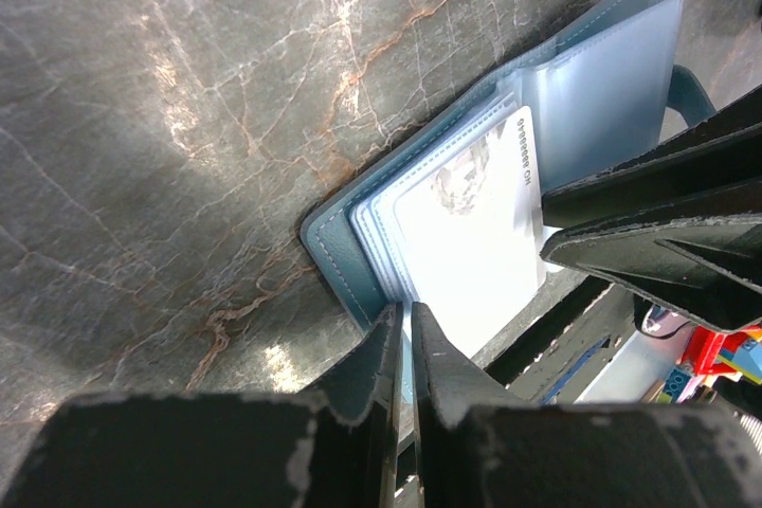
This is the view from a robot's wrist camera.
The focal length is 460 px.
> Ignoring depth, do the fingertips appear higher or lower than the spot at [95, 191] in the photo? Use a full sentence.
In the photo, the fingertips appear lower than the spot at [95, 191].
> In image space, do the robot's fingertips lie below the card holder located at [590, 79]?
Yes.
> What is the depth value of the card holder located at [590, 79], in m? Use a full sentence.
The card holder located at [590, 79] is at a depth of 0.153 m.
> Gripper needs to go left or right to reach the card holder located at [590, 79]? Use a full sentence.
To line up with the card holder located at [590, 79], the gripper must shift right.
